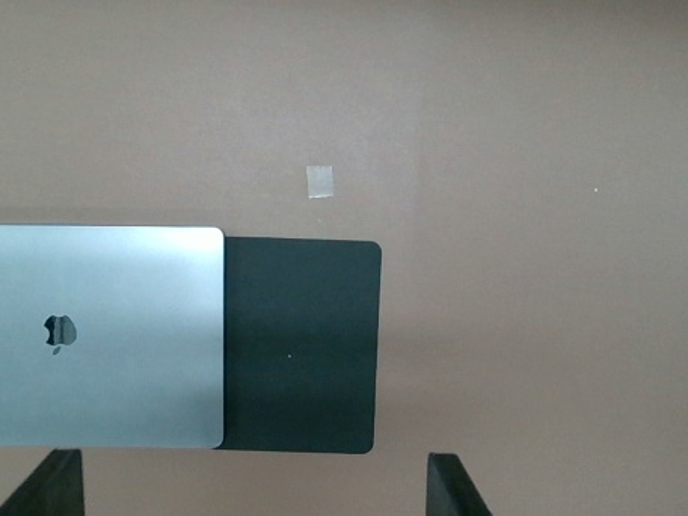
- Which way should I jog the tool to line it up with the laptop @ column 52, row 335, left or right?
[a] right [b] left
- [b] left
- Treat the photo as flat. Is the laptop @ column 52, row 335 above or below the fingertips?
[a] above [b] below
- [a] above
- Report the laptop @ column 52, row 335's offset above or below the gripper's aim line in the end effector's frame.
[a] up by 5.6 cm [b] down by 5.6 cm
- [b] down by 5.6 cm
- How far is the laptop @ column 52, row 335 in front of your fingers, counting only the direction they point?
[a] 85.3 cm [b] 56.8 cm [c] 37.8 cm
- [c] 37.8 cm
